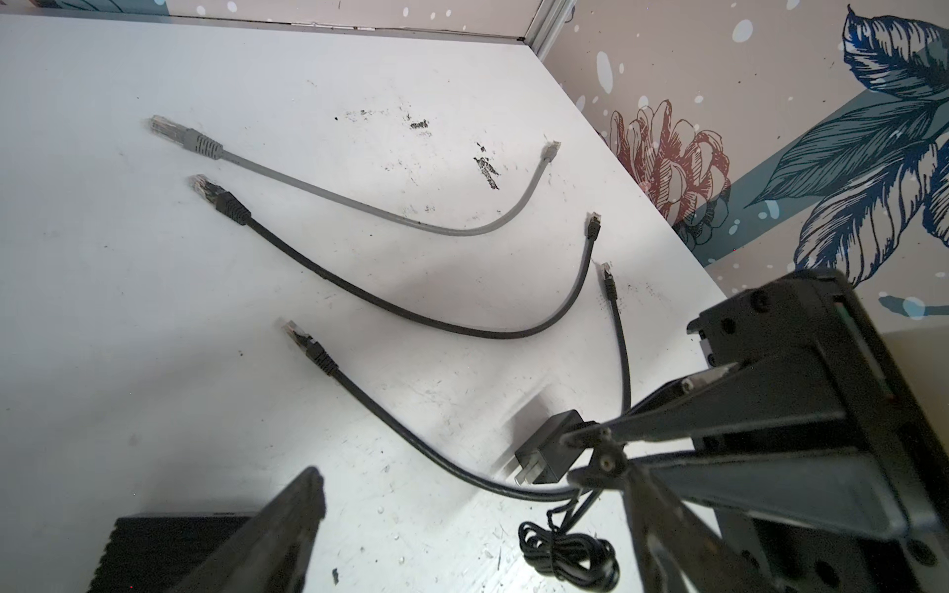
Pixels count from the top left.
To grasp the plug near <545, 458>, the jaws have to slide right.
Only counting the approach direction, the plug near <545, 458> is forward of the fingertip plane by 3.9 inches.
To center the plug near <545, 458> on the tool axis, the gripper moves 2.1 inches right and 4.7 inches down.
